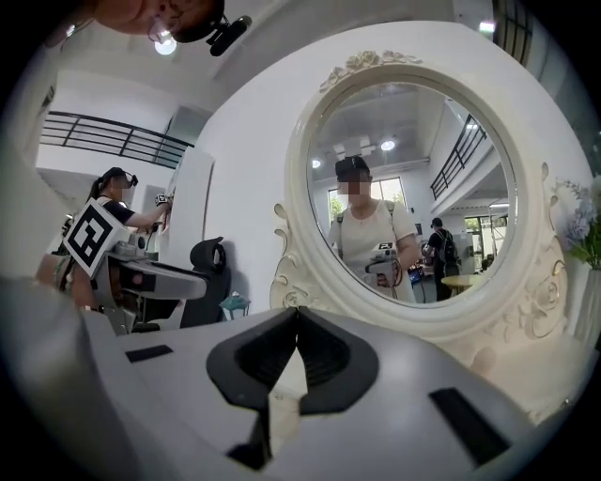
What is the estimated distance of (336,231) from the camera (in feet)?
0.988

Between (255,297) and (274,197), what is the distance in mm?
398

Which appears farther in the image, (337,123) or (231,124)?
(231,124)

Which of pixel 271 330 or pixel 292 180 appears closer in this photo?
pixel 271 330

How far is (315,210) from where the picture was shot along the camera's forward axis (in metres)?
0.316

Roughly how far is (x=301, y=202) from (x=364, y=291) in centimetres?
22.0

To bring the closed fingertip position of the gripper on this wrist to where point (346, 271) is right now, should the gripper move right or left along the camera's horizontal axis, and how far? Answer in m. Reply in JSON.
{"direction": "right", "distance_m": 0.090}

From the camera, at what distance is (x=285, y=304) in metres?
0.294

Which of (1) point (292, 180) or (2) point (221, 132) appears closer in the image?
(1) point (292, 180)

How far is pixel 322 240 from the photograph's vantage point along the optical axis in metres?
0.283

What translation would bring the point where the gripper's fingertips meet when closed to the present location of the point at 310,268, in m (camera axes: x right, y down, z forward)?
(0.025, 0.009, 0.172)

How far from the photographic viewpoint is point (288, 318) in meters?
0.093

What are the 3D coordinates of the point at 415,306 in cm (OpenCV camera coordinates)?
(19.5, 11.9, 18.9)

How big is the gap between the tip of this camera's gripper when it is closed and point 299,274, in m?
0.201

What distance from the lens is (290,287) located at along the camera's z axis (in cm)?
31.2

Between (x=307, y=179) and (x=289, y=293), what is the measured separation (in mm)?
266

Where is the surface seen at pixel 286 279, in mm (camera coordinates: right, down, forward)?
(-34, 100, 325)

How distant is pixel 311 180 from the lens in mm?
333

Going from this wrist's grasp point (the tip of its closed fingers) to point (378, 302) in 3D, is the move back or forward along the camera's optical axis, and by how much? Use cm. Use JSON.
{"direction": "forward", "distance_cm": 9.7}

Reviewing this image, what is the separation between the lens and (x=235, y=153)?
31.71 inches

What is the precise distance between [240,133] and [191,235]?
32.00 inches

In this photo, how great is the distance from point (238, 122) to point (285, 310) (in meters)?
1.317

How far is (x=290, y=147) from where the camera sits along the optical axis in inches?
13.47

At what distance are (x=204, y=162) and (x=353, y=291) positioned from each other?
57.23 inches

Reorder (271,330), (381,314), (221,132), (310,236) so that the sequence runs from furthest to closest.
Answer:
(221,132) → (310,236) → (381,314) → (271,330)

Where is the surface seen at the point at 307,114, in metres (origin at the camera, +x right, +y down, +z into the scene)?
(0.017, -0.343, 0.321)

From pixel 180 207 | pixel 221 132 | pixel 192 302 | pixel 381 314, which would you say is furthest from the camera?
pixel 221 132
